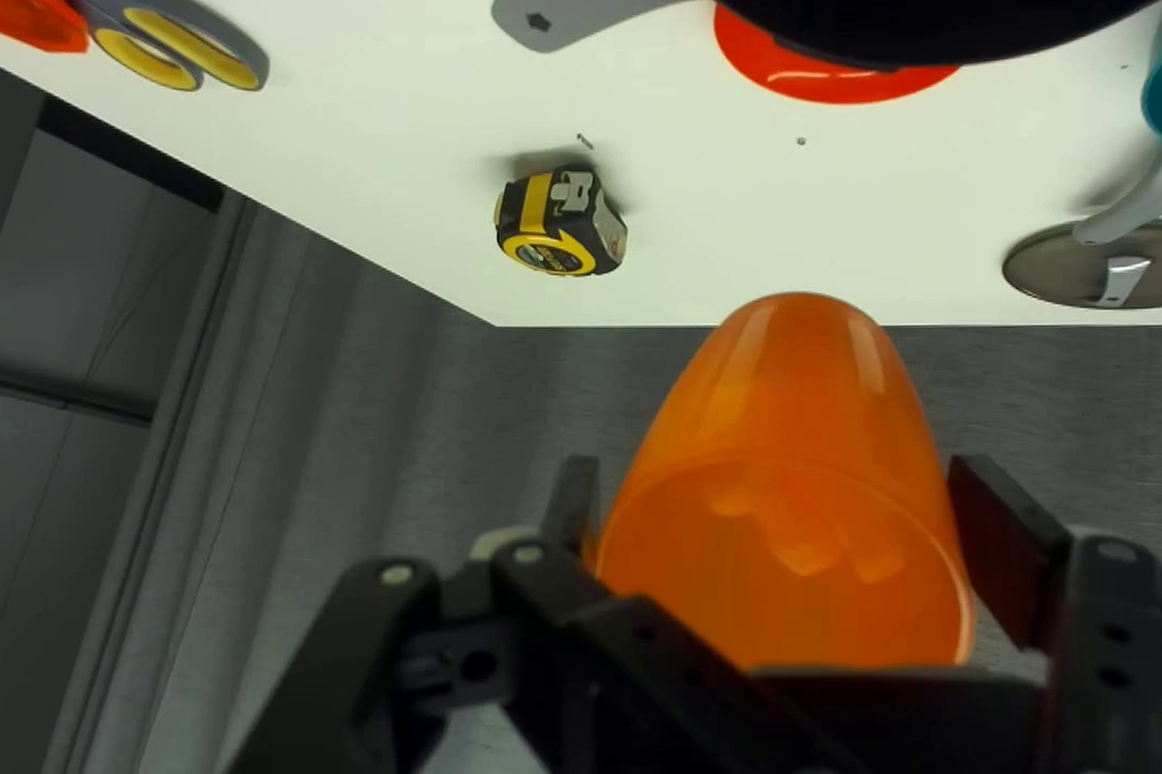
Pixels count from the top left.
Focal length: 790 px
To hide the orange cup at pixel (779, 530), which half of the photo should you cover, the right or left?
Right.
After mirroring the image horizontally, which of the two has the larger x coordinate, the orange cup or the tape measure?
The tape measure.
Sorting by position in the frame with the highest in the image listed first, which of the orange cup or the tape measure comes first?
The tape measure.
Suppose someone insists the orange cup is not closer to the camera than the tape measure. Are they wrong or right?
Wrong.
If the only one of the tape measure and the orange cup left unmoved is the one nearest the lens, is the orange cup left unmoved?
Yes.
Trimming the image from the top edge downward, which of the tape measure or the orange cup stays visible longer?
The orange cup.
